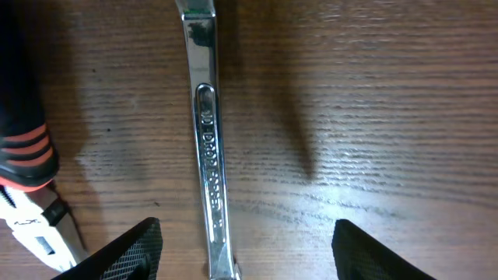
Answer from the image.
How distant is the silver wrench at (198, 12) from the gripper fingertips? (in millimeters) approximately 78 mm
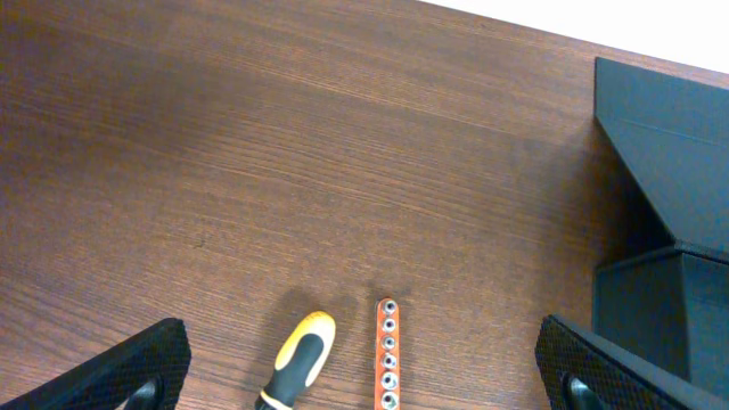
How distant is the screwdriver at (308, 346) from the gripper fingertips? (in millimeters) approximately 169 mm
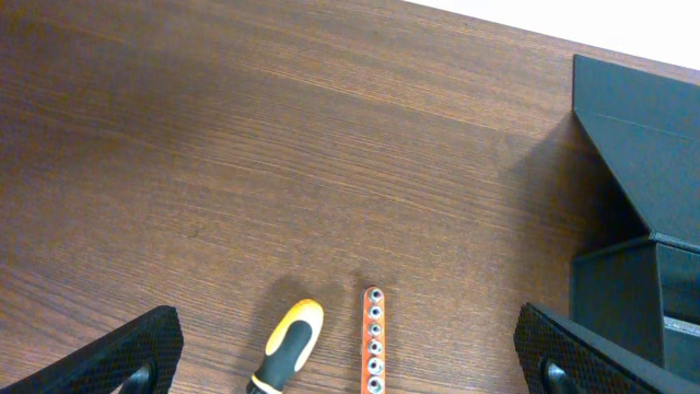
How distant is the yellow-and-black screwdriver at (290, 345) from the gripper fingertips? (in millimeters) approximately 171 mm
